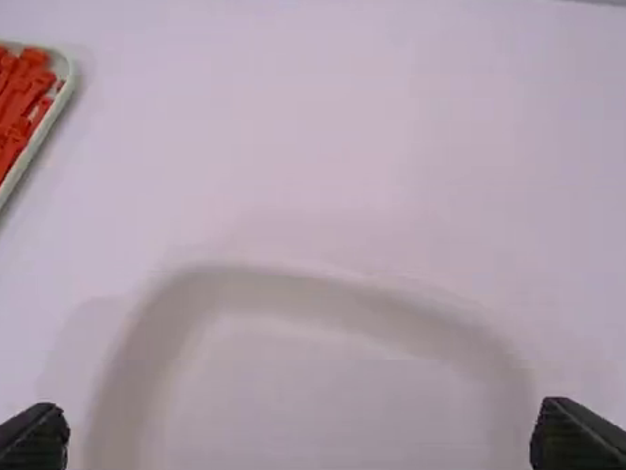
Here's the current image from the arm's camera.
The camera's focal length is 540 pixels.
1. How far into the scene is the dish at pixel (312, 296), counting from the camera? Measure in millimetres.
262 mm.
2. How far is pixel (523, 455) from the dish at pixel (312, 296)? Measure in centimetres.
11.3 cm.
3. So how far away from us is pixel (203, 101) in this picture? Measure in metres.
0.356 m.
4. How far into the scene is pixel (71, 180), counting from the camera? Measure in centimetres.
33.1 cm.
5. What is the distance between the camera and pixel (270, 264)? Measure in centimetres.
25.4 cm.
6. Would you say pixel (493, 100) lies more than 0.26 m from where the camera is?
Yes.
